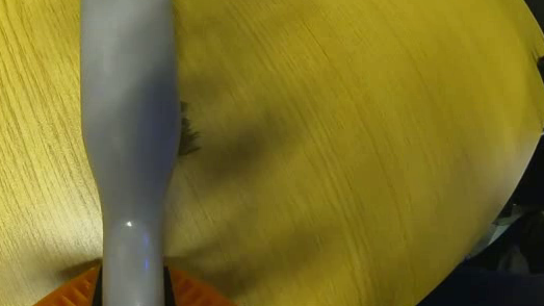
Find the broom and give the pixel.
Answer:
(126, 98)

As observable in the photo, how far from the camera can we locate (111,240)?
9.7 centimetres

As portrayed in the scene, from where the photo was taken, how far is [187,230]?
0.445ft

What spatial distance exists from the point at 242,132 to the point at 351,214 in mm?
75

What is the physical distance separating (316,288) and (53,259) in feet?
0.421

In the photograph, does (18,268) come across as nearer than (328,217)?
Yes

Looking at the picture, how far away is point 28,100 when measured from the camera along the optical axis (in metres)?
0.110

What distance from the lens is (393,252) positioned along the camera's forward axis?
18.3 cm

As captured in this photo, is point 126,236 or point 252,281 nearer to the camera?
point 126,236

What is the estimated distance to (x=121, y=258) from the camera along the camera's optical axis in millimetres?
95

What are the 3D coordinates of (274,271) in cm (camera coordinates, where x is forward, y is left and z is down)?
(15.1, -0.5, 6.3)

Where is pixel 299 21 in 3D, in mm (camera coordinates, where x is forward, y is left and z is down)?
(169, -20, -78)

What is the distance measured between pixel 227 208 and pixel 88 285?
0.224 feet

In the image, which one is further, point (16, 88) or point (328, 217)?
point (328, 217)

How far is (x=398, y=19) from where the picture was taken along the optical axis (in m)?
0.206

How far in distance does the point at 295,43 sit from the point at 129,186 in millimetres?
118

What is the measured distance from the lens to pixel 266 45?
15.9 centimetres

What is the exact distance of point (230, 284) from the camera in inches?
5.61
